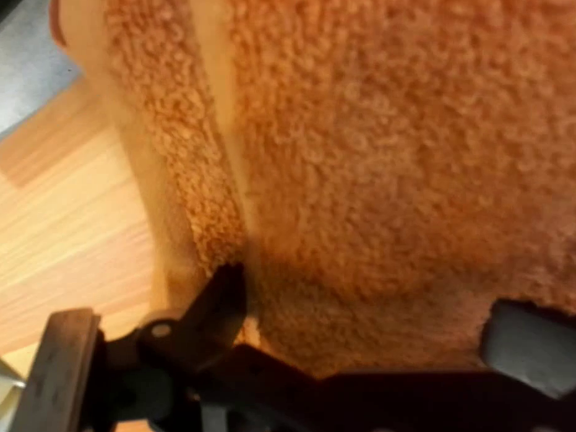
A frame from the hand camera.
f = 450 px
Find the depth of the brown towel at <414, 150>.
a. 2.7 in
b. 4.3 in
b
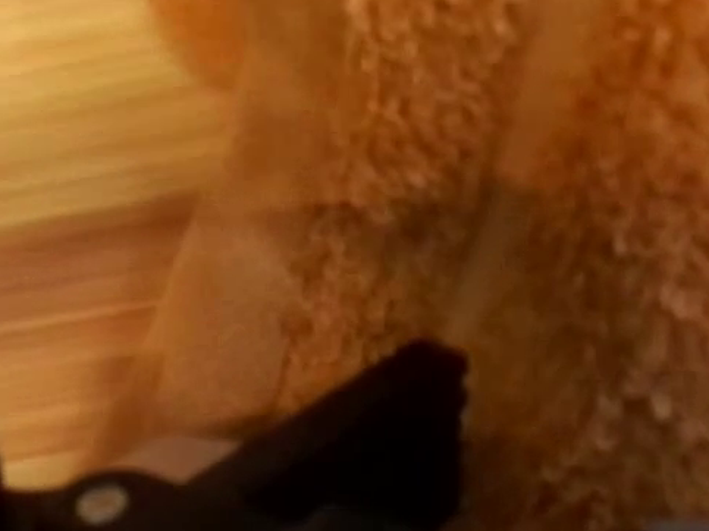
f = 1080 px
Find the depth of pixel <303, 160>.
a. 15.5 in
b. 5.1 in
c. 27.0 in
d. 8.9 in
b
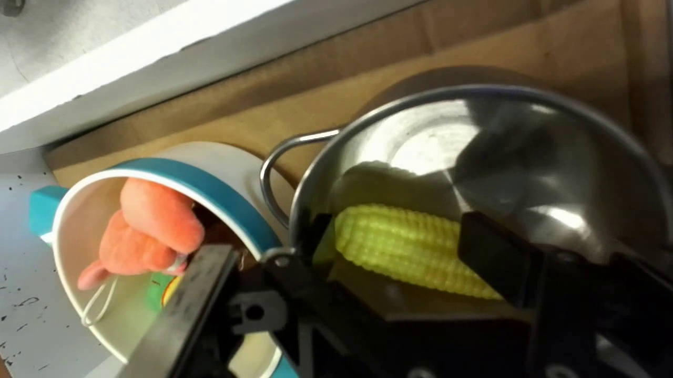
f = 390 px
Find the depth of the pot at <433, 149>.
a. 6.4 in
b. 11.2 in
a
